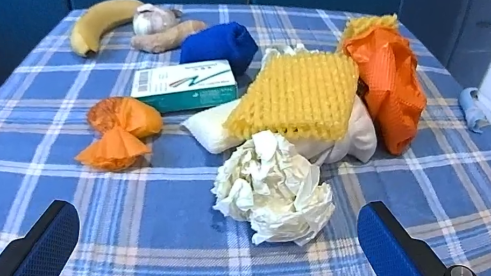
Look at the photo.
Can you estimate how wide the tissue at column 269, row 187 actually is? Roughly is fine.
67 mm.

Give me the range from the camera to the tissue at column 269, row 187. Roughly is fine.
181 mm.

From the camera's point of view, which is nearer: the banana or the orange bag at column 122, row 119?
The orange bag.

